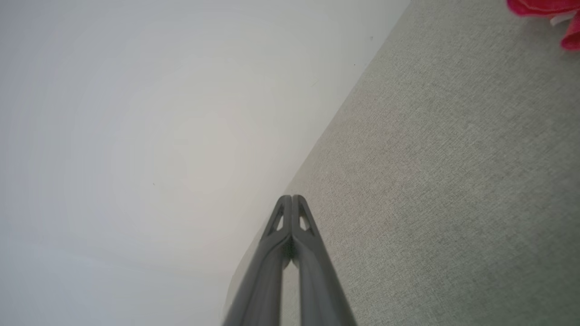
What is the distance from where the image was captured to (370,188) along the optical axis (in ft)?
0.751

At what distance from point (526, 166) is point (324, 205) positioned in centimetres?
20.2

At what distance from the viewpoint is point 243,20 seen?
45.5 centimetres

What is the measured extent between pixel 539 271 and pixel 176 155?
631 mm

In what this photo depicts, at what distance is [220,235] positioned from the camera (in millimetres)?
749

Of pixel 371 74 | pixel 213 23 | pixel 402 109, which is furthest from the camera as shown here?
pixel 213 23

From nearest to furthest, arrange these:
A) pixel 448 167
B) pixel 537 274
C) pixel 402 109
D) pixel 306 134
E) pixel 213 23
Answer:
pixel 537 274, pixel 448 167, pixel 402 109, pixel 213 23, pixel 306 134

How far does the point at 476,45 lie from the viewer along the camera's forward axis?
17.9 cm

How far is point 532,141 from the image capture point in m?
0.123

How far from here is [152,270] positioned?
2.592ft

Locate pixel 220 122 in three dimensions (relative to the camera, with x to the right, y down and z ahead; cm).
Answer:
(-16.7, -9.1, 53.9)

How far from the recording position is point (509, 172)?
0.129 meters

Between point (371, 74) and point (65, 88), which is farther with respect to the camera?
point (65, 88)

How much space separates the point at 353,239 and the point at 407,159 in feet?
0.305

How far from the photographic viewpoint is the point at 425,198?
0.564 ft

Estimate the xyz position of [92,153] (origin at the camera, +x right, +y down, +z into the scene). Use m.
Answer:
(-0.492, -0.019, 0.547)

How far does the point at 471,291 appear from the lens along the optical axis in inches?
5.00

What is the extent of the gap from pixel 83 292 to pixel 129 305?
156 mm

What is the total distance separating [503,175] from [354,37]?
18.90 inches

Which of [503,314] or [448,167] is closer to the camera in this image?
[503,314]

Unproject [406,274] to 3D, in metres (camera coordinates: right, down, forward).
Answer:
(0.086, 0.084, 0.166)

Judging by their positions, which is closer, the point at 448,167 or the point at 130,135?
the point at 448,167

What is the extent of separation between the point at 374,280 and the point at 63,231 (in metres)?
0.884
